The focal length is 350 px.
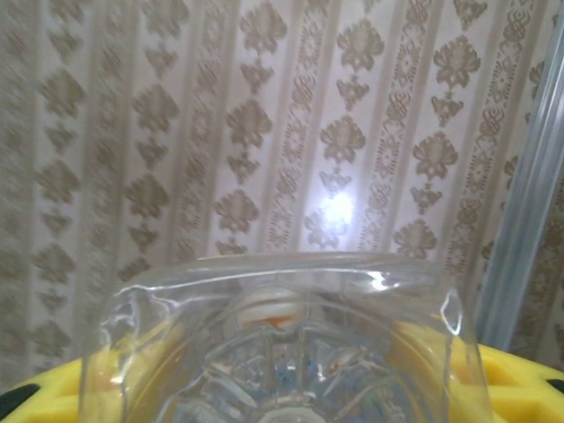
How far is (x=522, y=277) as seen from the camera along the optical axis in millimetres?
509

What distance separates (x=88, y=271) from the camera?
0.569 metres

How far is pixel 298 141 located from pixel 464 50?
0.889ft

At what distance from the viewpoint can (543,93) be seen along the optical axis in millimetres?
491

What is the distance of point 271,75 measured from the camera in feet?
1.665

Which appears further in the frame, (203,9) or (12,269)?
(12,269)

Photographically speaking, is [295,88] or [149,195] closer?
[295,88]

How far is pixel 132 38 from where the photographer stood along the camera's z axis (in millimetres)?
503

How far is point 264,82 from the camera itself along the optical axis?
1.672ft

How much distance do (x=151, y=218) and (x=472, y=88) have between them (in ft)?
1.708

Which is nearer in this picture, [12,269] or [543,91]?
[543,91]

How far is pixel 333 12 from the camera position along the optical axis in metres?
0.490

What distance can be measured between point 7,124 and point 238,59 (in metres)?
0.365

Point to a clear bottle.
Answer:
(283, 345)

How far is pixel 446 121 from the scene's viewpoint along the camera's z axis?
51.1cm

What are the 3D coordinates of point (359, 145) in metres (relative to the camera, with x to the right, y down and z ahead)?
(0.115, -0.099, 0.522)

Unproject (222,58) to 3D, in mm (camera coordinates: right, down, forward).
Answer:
(-86, -222, 505)

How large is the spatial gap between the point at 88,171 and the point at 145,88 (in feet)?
0.515
